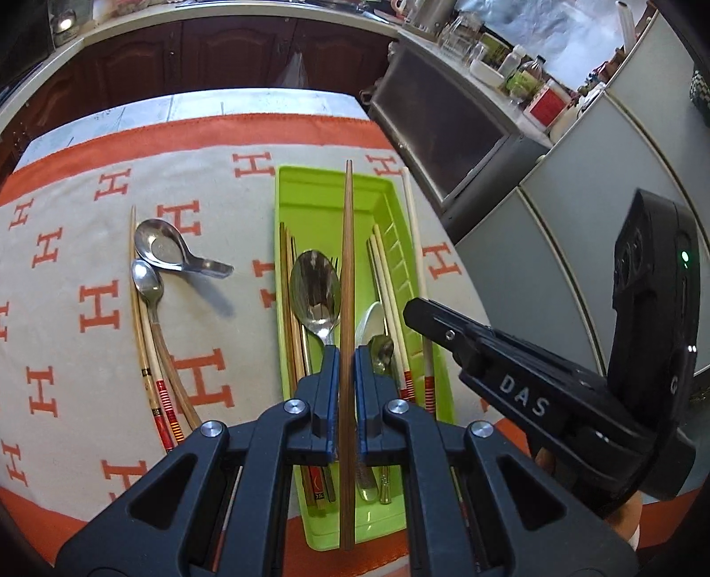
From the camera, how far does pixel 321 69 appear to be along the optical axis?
756mm

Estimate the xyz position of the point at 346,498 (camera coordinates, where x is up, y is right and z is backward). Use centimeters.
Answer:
(-9.5, -0.1, -8.9)

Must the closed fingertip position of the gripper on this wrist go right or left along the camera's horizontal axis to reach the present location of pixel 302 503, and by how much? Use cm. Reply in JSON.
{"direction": "left", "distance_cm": 2.6}

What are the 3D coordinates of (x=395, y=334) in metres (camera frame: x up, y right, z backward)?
(-0.047, 0.040, -0.227)

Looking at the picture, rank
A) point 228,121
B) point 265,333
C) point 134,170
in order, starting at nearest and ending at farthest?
point 265,333, point 134,170, point 228,121

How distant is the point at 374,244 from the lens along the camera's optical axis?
26.6 centimetres

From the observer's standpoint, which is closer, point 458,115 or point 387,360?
point 387,360

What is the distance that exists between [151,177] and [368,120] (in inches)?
13.12

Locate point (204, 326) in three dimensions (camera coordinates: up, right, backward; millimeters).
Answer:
(-37, -111, -188)

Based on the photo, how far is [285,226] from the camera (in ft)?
0.816

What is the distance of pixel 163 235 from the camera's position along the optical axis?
0.659 ft

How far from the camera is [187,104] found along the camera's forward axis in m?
0.305

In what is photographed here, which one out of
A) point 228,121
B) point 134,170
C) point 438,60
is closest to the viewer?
point 134,170

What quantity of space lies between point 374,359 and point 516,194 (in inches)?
21.48

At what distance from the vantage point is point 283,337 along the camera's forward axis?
159mm

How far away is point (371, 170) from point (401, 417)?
0.317 metres

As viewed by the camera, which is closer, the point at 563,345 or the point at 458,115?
the point at 563,345

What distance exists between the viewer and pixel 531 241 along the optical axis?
50.1 centimetres

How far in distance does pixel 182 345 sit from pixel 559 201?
0.649m

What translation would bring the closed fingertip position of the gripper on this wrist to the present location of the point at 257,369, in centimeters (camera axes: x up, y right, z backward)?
(-3.3, -6.7, -5.7)

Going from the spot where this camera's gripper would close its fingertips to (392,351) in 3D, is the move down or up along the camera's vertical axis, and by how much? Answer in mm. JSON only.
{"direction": "down", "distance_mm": 24}

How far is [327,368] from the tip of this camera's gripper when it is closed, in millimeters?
31

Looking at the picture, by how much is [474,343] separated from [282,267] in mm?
159

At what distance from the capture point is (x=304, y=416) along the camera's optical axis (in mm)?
75

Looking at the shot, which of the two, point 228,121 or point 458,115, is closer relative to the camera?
point 228,121

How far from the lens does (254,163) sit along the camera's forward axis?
27.8 centimetres

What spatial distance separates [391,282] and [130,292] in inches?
9.16
